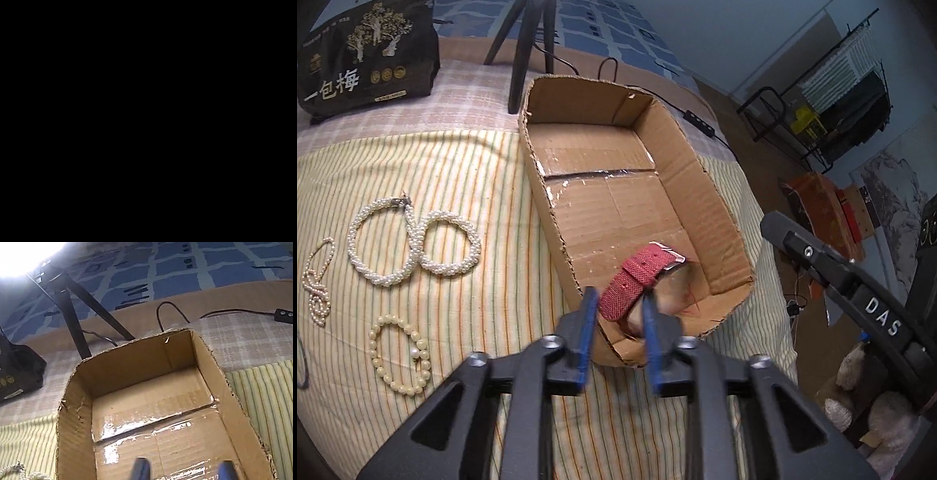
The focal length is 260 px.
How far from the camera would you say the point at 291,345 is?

Around 12.9in

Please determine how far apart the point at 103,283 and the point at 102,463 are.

Around 23.9in

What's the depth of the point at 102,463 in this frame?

Around 10.9in

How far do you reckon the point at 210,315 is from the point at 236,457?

Around 10.6in

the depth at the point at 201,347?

Around 11.6in

